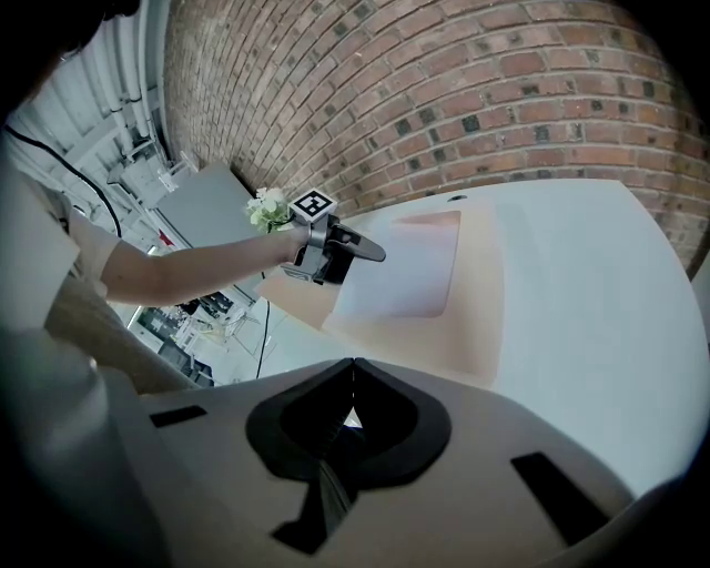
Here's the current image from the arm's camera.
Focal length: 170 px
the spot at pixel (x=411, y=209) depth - 50.7 centimetres
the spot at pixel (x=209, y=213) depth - 77.8 centimetres
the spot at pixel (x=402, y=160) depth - 46.2 centimetres
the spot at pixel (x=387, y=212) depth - 59.1 centimetres
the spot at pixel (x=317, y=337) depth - 34.5 centimetres
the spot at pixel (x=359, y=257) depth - 31.6 centimetres
